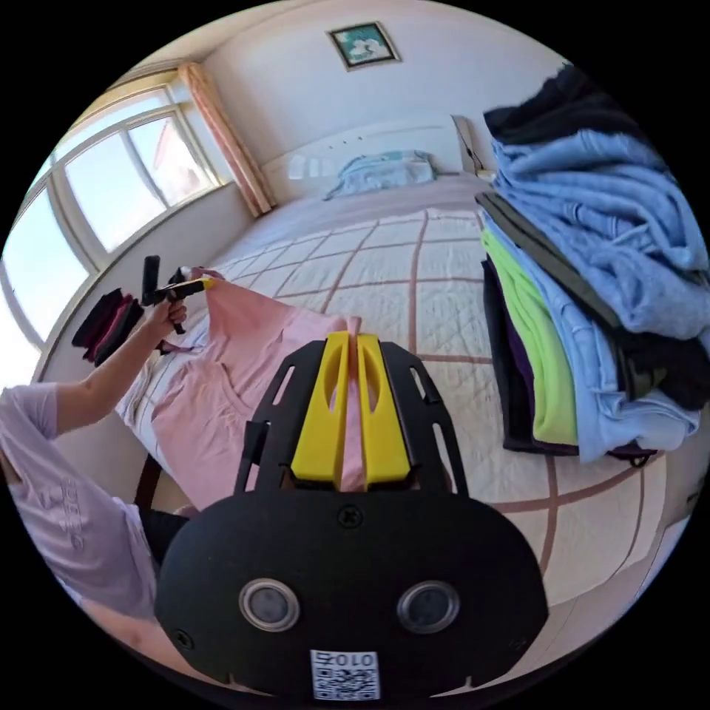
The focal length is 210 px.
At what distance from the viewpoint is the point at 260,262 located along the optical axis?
0.739 metres

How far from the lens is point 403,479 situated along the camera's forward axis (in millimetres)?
59

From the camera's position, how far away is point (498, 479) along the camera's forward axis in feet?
0.543

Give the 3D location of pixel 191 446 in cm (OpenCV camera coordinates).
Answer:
(-29.9, 15.2, 28.9)

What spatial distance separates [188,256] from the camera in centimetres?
111.7

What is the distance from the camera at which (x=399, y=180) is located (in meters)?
1.011

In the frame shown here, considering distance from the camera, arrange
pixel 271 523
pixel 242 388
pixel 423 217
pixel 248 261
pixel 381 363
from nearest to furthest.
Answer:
1. pixel 271 523
2. pixel 381 363
3. pixel 242 388
4. pixel 423 217
5. pixel 248 261

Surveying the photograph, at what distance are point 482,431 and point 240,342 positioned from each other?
45.6 centimetres

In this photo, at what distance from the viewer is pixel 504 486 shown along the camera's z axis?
6.23 inches

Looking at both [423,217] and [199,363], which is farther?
[423,217]

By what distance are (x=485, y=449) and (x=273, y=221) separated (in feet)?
5.688

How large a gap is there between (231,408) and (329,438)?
1.045 feet

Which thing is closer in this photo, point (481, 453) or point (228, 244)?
point (481, 453)

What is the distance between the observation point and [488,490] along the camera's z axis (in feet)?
0.533

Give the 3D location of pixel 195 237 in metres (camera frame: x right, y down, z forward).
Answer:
(-1.232, -0.965, 1.129)

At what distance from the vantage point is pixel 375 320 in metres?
0.348

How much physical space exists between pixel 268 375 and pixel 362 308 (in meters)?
0.208

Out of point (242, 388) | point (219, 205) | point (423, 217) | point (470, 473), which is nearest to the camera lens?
point (470, 473)

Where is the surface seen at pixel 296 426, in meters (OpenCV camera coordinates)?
(-0.021, 0.023, 0.071)

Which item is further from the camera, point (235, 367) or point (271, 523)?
point (235, 367)

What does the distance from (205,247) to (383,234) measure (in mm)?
1517

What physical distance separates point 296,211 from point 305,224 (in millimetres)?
497

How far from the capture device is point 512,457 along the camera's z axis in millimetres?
173
